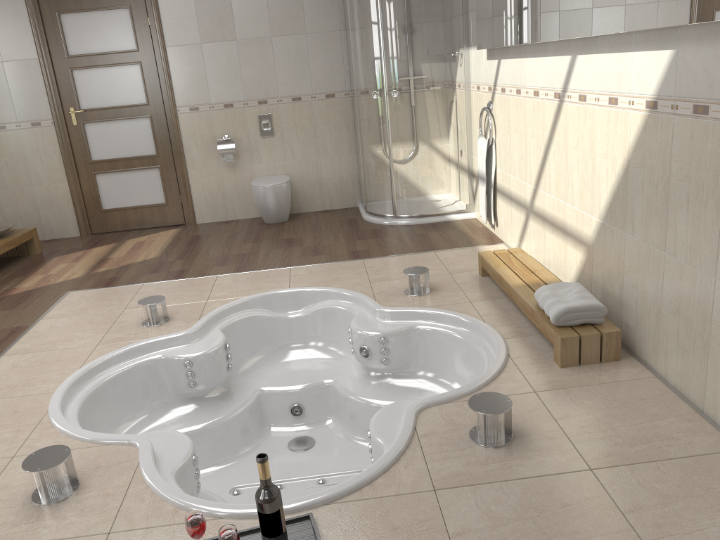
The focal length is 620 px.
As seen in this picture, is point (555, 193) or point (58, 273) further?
point (58, 273)

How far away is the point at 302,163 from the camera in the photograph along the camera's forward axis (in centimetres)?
576

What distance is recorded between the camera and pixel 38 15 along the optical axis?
17.0ft

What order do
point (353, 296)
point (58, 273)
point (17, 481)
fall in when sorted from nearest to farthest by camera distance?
point (17, 481) → point (353, 296) → point (58, 273)

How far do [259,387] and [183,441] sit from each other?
1.10 m

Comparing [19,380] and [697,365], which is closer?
[697,365]

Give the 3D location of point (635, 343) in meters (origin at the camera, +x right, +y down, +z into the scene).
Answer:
(1.17, 0.31, 2.65)

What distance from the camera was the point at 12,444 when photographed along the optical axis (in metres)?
2.42

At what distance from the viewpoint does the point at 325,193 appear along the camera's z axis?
5.87 m

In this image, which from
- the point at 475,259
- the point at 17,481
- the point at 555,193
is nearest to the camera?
the point at 17,481

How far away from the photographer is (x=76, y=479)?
214cm

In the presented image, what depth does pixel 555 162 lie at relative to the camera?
3.31 metres

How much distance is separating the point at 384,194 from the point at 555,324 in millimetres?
2725

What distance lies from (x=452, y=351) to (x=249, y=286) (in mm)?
1444

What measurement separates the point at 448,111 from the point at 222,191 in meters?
2.23

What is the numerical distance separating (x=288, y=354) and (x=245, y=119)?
266 centimetres

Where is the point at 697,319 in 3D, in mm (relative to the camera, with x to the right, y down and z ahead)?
(1179, 173, 2180)

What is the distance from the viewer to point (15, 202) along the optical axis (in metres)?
5.65

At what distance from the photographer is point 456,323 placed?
319 cm

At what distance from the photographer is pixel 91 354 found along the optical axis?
317cm

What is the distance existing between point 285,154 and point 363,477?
164 inches

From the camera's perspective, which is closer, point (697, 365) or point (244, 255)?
point (697, 365)

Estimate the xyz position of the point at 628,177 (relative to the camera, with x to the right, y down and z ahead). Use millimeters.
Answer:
(1099, -379, 2555)
